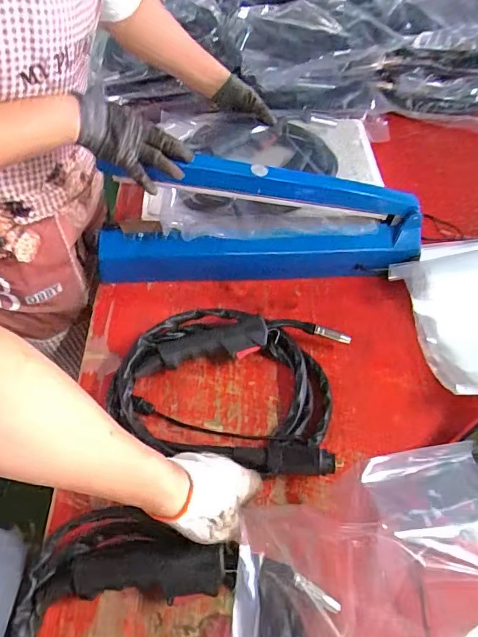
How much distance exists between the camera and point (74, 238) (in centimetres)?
69.5

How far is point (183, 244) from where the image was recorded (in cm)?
70.0

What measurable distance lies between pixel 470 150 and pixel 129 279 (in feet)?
2.505

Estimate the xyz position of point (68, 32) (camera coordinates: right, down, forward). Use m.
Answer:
(-0.189, -0.318, 0.505)

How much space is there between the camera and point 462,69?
96.6cm

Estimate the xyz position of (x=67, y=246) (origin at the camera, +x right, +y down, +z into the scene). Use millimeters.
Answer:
(-259, -109, 688)

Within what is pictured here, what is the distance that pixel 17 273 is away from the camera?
659 millimetres

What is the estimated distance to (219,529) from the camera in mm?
445

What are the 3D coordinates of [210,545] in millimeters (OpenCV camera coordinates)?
(-29, 233, 465)

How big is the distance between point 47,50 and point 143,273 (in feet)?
1.089

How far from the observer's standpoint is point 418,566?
0.465 meters

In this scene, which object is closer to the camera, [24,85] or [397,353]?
[24,85]

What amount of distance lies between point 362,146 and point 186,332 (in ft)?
1.682

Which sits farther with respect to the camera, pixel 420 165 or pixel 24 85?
pixel 420 165

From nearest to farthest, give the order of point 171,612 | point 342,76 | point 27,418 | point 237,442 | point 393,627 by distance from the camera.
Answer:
point 27,418, point 393,627, point 171,612, point 237,442, point 342,76

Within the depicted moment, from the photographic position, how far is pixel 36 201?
0.628m

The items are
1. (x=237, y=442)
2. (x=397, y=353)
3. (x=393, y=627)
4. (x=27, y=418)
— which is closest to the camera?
(x=27, y=418)

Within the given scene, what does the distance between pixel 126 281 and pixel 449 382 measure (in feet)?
1.667

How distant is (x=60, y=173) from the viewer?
64.7 centimetres

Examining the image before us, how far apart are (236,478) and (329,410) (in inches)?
7.29

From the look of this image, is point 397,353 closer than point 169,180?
No

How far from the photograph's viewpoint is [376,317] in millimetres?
725

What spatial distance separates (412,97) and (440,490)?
0.864 m
